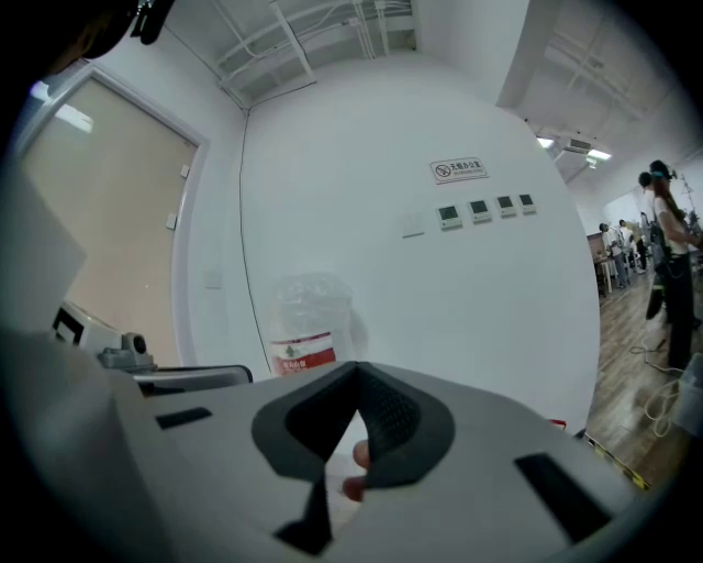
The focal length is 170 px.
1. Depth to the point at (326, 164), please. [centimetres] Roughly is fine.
Depth: 72 cm.
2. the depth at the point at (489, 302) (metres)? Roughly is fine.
Its depth is about 0.51 m.
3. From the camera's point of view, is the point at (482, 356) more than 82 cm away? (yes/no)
no
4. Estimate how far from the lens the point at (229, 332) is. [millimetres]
I'd estimate 760 mm.
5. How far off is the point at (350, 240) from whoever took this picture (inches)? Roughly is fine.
Its depth is about 26 in.
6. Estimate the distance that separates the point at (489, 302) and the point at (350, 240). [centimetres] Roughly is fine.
Best guess: 59 cm.
